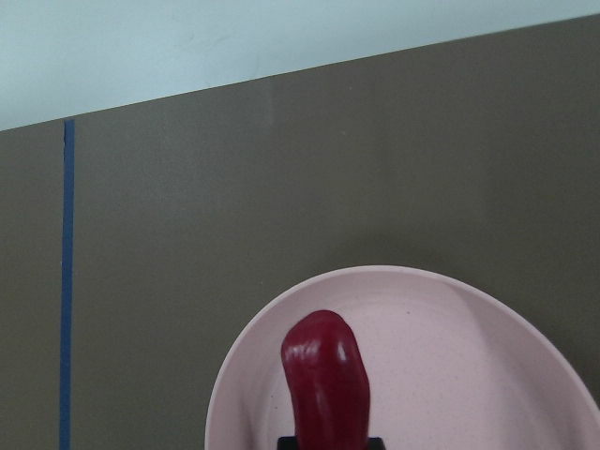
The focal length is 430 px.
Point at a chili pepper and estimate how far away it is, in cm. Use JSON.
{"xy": [325, 374], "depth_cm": 14.4}
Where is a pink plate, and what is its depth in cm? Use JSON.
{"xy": [465, 377], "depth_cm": 22.8}
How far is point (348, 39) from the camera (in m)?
0.372
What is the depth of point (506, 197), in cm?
23.6
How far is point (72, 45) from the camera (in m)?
0.476
